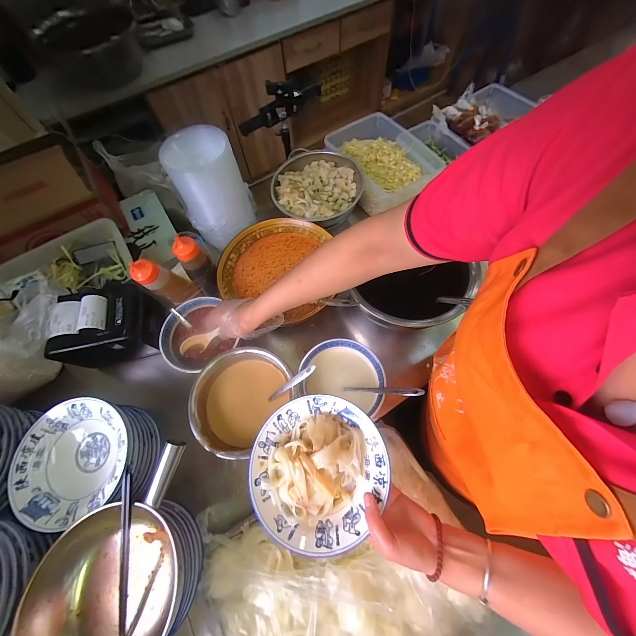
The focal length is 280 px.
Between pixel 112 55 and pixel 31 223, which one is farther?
pixel 112 55

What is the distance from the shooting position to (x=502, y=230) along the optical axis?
244mm

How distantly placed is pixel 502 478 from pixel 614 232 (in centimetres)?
19.9

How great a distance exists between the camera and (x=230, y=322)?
0.504 metres

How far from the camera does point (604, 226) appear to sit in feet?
0.571

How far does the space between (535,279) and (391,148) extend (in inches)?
31.10

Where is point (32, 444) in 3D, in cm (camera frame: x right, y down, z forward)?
(-49.9, 22.2, 48.4)

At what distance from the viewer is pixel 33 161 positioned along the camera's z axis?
76.2 centimetres

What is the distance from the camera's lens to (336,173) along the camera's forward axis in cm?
77.3

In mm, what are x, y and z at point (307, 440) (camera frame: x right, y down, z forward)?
(-15, 184, 416)

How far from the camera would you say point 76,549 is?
41.7 cm

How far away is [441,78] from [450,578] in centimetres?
294.1

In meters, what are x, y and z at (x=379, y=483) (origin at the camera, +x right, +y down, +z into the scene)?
(0.087, 0.233, 0.388)

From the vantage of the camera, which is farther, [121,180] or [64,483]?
[121,180]

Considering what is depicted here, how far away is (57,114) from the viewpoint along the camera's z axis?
1.206 meters

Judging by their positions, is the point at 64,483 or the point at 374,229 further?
the point at 64,483

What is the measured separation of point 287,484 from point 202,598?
0.961 feet

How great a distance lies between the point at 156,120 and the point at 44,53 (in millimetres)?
442

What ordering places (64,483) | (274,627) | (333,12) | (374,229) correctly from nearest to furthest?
1. (374,229)
2. (274,627)
3. (64,483)
4. (333,12)

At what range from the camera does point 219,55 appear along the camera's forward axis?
136.5 cm

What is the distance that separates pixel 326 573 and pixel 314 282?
449mm

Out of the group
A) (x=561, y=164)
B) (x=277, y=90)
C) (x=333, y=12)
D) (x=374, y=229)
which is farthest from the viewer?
(x=333, y=12)

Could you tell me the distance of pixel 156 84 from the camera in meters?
1.346
